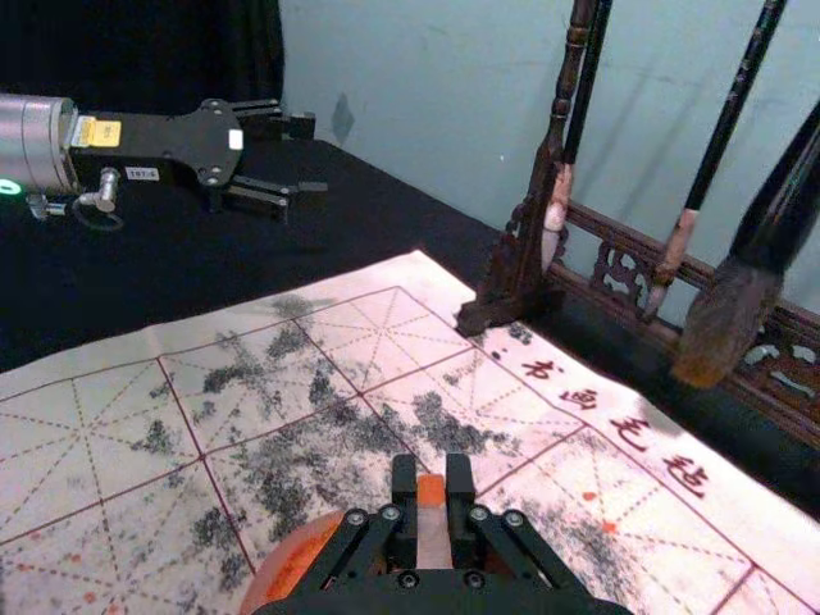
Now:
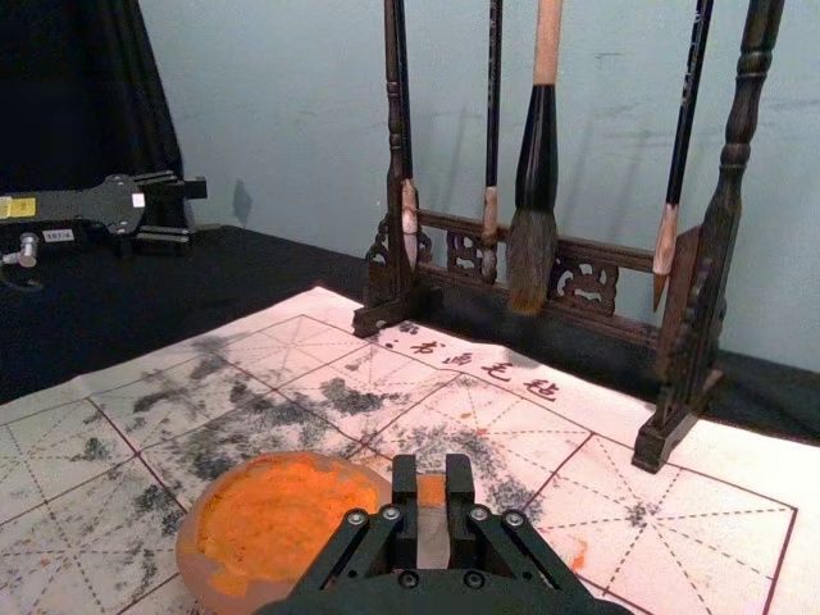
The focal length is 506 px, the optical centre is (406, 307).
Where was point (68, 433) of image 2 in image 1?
[132, 407]
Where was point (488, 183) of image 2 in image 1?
[690, 204]
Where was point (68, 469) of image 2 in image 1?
[128, 460]
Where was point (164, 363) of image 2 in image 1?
[241, 324]
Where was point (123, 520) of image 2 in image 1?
[179, 554]
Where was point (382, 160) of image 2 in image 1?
[519, 110]
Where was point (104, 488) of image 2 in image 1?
[163, 498]
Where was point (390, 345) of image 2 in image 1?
[497, 355]
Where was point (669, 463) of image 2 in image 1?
out of view
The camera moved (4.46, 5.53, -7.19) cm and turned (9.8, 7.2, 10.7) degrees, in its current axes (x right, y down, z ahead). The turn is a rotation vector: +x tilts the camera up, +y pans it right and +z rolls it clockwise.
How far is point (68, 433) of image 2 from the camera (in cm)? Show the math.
Match in image 1: (132, 407)
Lens distortion: small
Corrected for the turn = (132, 407) rotated by (-9.8, -7.2, -10.7) degrees = (59, 578)
Parallax in y = 578 - 433 = 145 px
Pixels from centre = 578 - 307 = 271 px
Depth = (focal length * move down - pixels from centre * move ahead) / parallax = (506 * 5.53 - 271 * (-7.19)) / 145 = (2798.18 - (-1948.49)) / 145 = 4746.67 / 145 = 32.7 cm
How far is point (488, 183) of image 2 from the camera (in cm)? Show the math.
Match in image 1: (690, 204)
Lens distortion: small
Corrected for the turn = (690, 204) rotated by (-9.8, -7.2, -10.7) degrees = (592, 254)
Parallax in x = 592 - 488 = 104 px
Pixels from centre = 592 - 406 = 186 px
Depth = (focal length * move right - pixels from centre * move ahead) / parallax = (506 * 4.46 - 186 * (-7.19)) / 104 = (2256.76 - (-1337.34)) / 104 = 3594.1 / 104 = 34.6 cm
